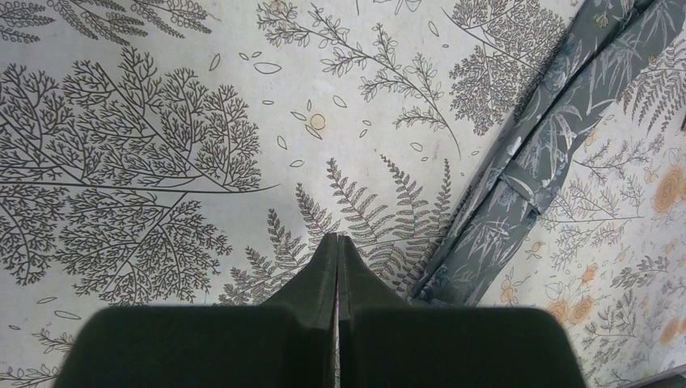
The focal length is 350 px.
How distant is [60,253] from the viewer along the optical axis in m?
0.131

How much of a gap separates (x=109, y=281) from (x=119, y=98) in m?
0.074

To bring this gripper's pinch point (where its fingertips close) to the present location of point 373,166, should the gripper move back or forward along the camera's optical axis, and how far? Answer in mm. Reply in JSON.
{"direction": "forward", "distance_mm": 31}

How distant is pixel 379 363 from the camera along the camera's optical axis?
0.104 ft

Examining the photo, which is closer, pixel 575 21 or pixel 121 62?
pixel 121 62

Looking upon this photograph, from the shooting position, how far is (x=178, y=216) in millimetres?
146

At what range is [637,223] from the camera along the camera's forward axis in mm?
318

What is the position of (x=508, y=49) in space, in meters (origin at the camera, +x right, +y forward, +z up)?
(0.094, 0.197, 0.085)

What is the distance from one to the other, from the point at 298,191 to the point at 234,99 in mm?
50

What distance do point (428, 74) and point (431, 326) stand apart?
0.555 ft

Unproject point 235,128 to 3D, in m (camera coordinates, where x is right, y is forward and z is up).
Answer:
(-0.046, 0.146, 0.029)

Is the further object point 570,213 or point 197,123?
point 570,213

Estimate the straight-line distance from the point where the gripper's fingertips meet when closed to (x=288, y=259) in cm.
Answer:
3.8

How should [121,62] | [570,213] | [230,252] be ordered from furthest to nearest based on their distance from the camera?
[570,213] > [230,252] > [121,62]

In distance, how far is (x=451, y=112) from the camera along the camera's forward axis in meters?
0.192

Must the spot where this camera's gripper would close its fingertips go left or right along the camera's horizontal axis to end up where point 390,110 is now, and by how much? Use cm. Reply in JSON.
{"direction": "right", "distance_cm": 2.5}

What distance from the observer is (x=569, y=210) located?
0.266 metres

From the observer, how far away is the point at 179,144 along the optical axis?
0.455 feet

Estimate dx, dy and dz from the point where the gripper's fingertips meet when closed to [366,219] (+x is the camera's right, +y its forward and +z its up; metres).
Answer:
(0.014, 0.038, 0.007)

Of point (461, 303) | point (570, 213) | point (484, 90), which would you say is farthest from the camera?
point (570, 213)

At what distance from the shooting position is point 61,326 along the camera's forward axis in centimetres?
13.8

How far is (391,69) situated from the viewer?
0.170 metres

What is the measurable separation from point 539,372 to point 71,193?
0.155 meters

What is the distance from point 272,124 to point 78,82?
0.228 feet

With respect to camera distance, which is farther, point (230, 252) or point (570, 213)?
point (570, 213)

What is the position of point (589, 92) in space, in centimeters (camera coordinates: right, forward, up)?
(15.6, 22.0, 6.7)

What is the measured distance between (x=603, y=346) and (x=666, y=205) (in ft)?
0.510
